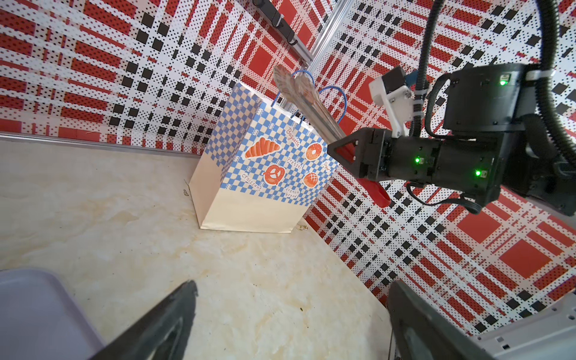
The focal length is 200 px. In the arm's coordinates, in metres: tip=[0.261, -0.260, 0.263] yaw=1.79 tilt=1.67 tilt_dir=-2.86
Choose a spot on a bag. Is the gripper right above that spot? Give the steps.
Bag: pixel (264, 174)
Spot straight below the gripper: below the image
Error right in the image ≈ -0.013 m
Error up in the image ≈ 0.333 m
Image right, in the arm's axes = (cos(yaw), sin(yaw)) = (cos(1.79), sin(1.79)) = (-0.217, 0.976)
Image up, in the arm's axes = (-sin(yaw), cos(yaw)) = (-0.976, -0.217)
Move = error right × image right + error up × image up = -0.013 × (-0.217, 0.976) + 0.333 × (-0.976, -0.217) = (-0.322, -0.085) m
New position = tip + move = (0.261, -0.260) + (-0.322, -0.085) = (-0.061, -0.345) m
Length of the move = √((-0.322)² + (-0.085)²) = 0.333 m
Lined up (within 0.02 m)? 0.333 ≥ 0.02, so no
